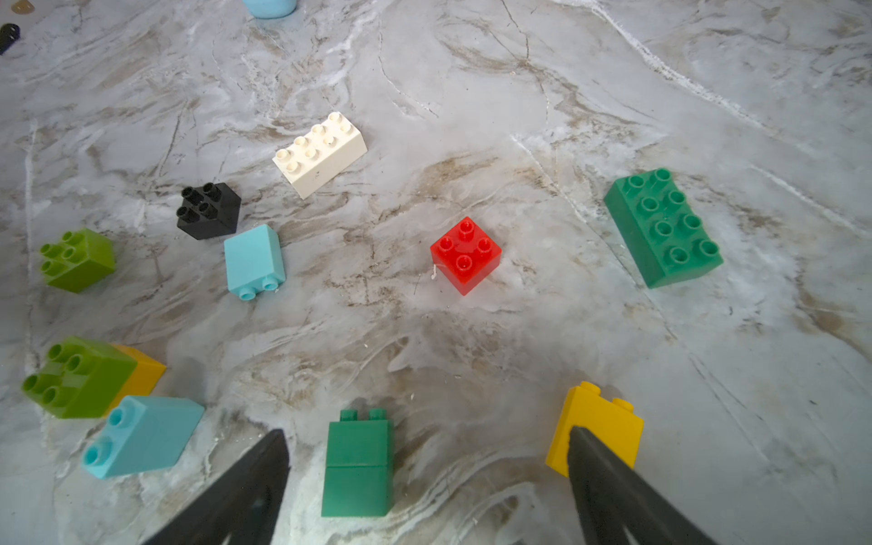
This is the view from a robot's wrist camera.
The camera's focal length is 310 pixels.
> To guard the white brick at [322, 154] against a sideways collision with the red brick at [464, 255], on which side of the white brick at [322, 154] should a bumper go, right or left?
right
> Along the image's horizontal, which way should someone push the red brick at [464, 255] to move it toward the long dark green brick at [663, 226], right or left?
right
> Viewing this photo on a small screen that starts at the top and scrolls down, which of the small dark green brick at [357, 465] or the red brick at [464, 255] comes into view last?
the small dark green brick
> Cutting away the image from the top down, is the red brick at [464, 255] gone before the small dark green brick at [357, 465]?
yes
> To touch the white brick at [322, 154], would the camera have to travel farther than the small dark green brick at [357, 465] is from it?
yes
